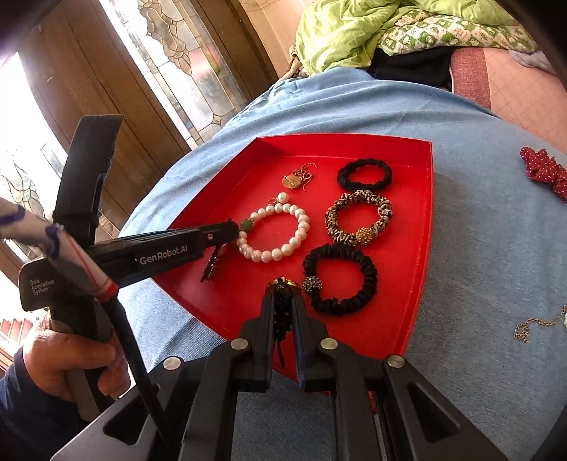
Prompt: So how far is pixel (294, 217) from pixel (247, 254)? Report lengths in centimeters. No need to be exact.
Response: 6

Prompt: How far does the camera sit from pixel (256, 261)? Report lengths in centimeters. No need to be exact.
Response: 18

Prompt: I'd like the distance from the camera to pixel (165, 347). Report lengths in centimeters. No need to be exact.
Response: 17

Prompt: How far away does pixel (247, 254) sit from the point where this was shot? Report lengths in centimeters. No need to be exact.
Response: 19

Prompt: What's the range from the camera to pixel (364, 173)? Report lengths in centimeters. No need to be exact.
Response: 21

Prompt: From where the camera stands, is pixel (294, 217) or pixel (122, 366) closer?
Response: pixel (122, 366)

